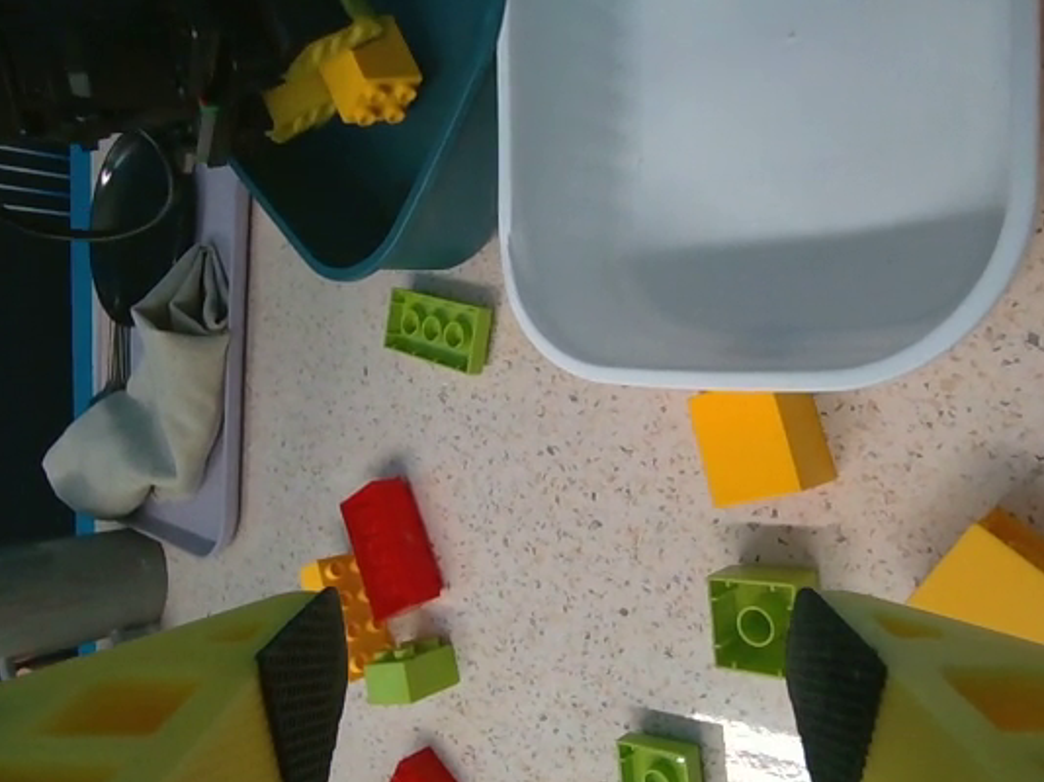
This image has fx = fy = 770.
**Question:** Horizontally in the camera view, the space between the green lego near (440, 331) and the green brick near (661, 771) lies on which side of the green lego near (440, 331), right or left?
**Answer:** Right

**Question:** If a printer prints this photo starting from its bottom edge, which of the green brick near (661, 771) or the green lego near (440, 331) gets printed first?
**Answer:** The green brick

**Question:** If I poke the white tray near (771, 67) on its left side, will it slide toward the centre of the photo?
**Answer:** No

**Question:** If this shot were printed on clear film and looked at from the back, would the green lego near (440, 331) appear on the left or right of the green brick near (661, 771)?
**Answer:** Right

